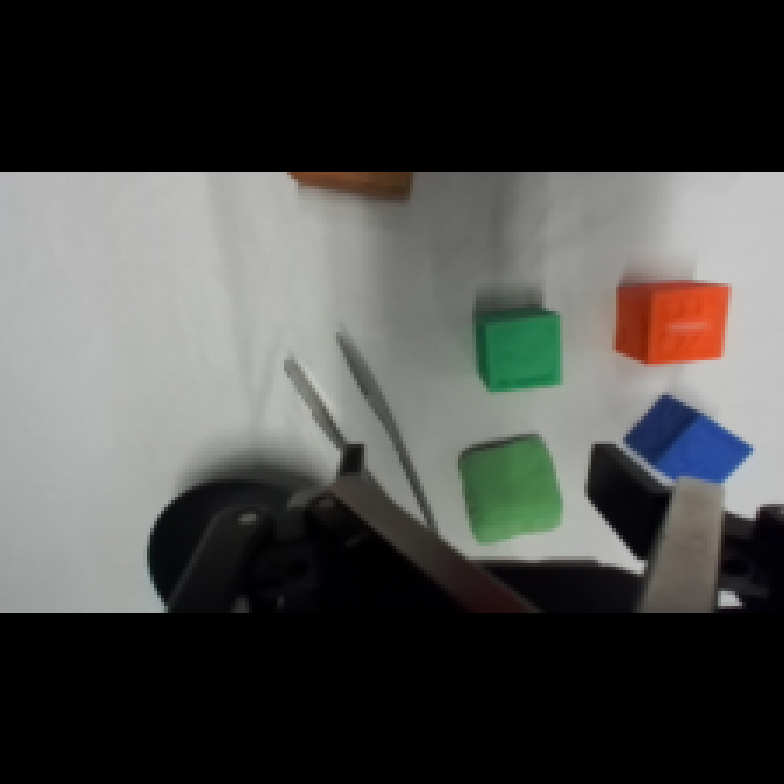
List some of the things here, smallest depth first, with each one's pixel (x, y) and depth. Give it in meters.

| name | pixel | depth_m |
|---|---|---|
| orange cube | [680, 323] | 0.316 |
| green cube | [516, 348] | 0.327 |
| blue block | [677, 439] | 0.350 |
| metal tweezers | [351, 355] | 0.380 |
| green cube | [509, 491] | 0.384 |
| black round object | [187, 519] | 0.393 |

